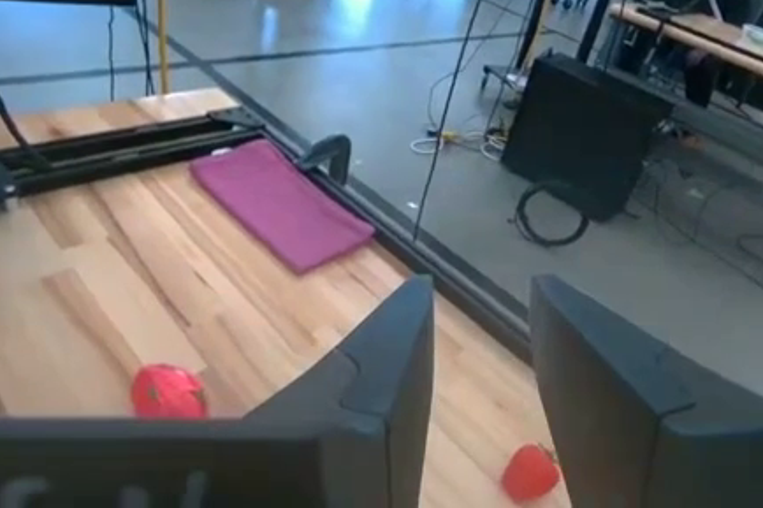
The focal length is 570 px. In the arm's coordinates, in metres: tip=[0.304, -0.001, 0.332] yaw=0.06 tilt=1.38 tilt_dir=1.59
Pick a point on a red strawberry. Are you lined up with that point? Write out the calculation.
Red strawberry: pixel (167, 394)
Going straight down, the gripper lands: below the image
Error right in the image ~ -0.145 m
Error up in the image ~ 0.191 m
Image right, in the arm's axes = (cos(yaw), sin(yaw)) = (cos(0.06), sin(0.06)) = (0.998, 0.060)
Image up, in the arm's axes = (-sin(yaw), cos(yaw)) = (-0.060, 0.998)
Move = error right * image right + error up * image up = -0.145 * (0.998, 0.060) + 0.191 * (-0.060, 0.998) = (-0.156, 0.182) m
Goal = tip + move = (0.304, -0.001) + (-0.156, 0.182) = (0.148, 0.181) m
Length of the move = sqrt((-0.156)**2 + 0.182**2) = 0.240 m
Lined up (within 0.02 m)? 0.240 >= 0.02, so no
